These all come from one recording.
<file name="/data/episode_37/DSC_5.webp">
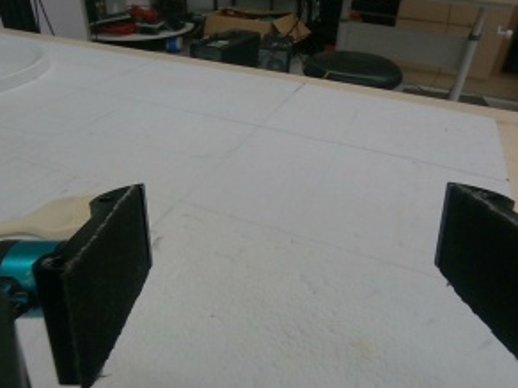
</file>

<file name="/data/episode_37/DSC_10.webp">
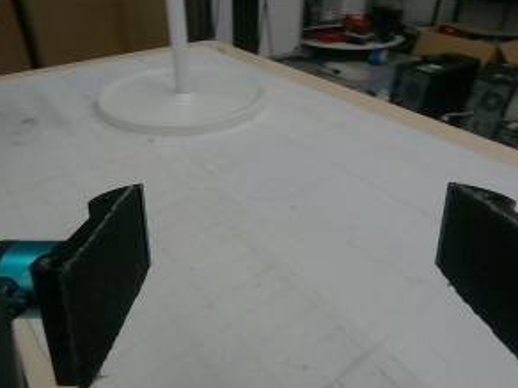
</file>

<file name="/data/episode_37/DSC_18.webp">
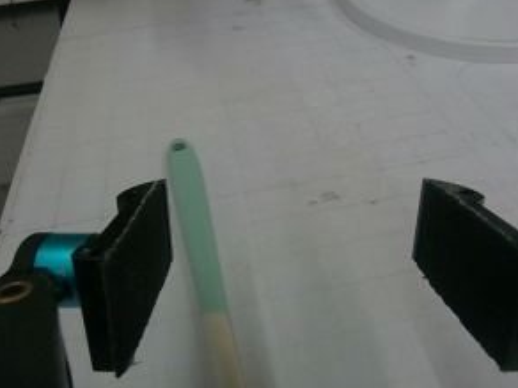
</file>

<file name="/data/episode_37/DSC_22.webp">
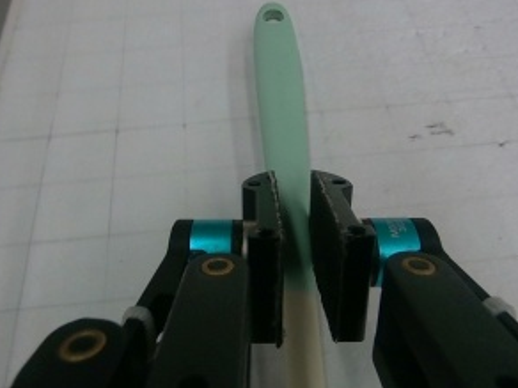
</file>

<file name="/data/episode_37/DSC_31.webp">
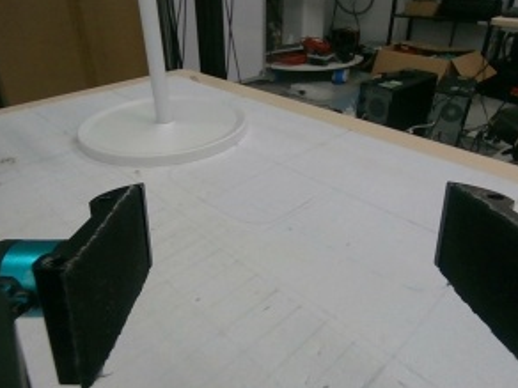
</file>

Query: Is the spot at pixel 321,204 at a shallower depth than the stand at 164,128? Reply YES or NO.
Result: YES.
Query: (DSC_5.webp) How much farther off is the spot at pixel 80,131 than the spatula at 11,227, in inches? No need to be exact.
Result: 4 inches.
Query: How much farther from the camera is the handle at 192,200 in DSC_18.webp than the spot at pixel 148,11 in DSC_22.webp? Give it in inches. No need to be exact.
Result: 1 inch.
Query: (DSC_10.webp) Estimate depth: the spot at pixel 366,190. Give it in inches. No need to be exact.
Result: 13 inches.
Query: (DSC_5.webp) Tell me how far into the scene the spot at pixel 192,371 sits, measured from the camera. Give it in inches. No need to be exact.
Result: 6 inches.
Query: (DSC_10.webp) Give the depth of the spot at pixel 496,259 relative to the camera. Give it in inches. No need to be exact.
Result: 3 inches.
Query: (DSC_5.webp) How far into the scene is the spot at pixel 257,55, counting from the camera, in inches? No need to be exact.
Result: 72 inches.
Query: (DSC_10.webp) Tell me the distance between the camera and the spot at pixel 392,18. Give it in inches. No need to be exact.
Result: 123 inches.
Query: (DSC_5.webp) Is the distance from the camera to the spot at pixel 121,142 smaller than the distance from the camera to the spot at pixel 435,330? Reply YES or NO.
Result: NO.
